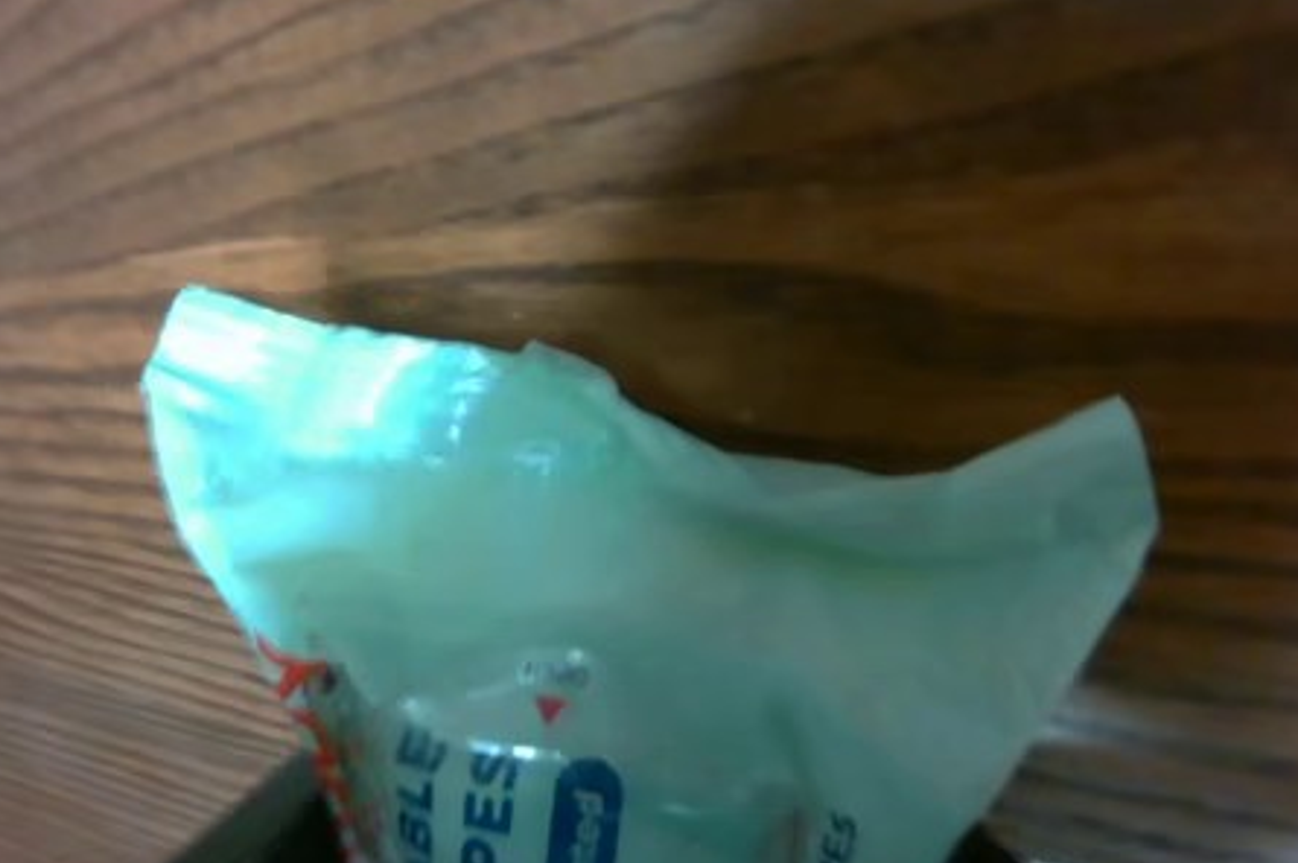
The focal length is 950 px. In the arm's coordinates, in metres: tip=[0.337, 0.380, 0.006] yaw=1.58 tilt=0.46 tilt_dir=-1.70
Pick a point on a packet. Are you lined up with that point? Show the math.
Packet: pixel (669, 669)
Where the gripper would land: (595, 783)
Gap right in the picture ≈ 0.008 m
Gap up in the picture ≈ 0.018 m
Picture right, in the arm's axes = (cos(yaw), sin(yaw)) = (cos(1.58), sin(1.58)) = (-0.009, 1.000)
Picture up, in the arm's axes = (-sin(yaw), cos(yaw)) = (-1.000, -0.009)
Move = gap right × picture right + gap up × picture up = 0.008 × (-0.009, 1.000) + 0.018 × (-1.000, -0.009) = (-0.018, 0.008) m
Target = tip + move = (0.337, 0.380) + (-0.018, 0.008) = (0.319, 0.388) m
Length of the move = √((-0.018)² + 0.008²) = 0.01970 m
Lined up (within 0.02 m)? 0.01970 < 0.02, so yes
